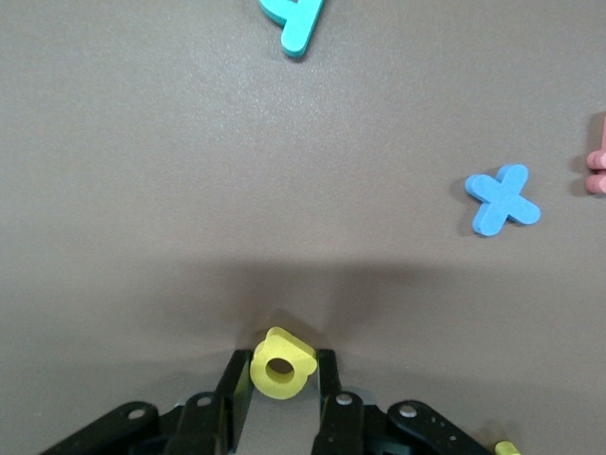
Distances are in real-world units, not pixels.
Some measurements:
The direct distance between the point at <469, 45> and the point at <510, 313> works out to 10.7 cm.
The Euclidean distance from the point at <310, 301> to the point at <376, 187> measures 5.3 cm.
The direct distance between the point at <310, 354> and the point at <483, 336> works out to 7.3 cm.
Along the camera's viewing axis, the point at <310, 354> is 14.1 cm out.
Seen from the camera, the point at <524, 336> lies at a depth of 15.1 cm.
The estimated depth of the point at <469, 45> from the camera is 13.8 cm.
